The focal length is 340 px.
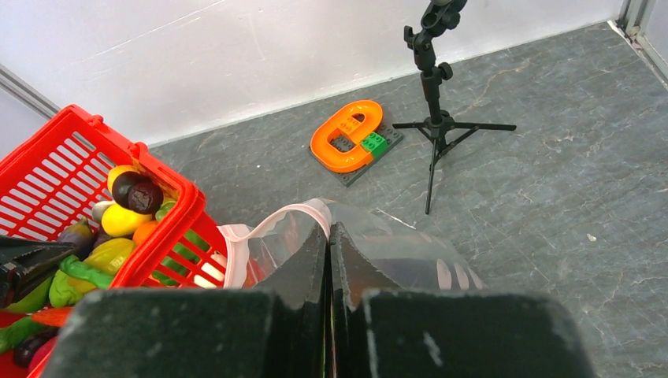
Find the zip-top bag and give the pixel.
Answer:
(394, 252)

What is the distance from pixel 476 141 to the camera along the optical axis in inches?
20.21

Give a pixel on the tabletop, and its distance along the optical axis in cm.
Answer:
(551, 197), 42.6 cm

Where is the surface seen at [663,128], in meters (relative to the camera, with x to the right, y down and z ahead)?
(0.413, -0.077, 0.422)

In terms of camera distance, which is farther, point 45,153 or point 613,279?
point 45,153

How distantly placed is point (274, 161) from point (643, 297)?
558mm

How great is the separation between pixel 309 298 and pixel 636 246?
0.444 metres

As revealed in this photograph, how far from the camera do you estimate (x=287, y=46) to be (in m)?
0.656

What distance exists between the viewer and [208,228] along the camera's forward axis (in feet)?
1.145

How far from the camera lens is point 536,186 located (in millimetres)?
441

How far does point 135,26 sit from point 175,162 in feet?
0.944

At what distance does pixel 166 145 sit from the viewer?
33.46 inches

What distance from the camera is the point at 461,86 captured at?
588mm

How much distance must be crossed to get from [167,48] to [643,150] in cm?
79.5

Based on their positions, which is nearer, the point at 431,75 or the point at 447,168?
the point at 431,75

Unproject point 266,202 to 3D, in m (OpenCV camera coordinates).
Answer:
(-0.117, 0.023, 0.607)

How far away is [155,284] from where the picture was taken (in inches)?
12.61

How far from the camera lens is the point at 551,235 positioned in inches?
15.82
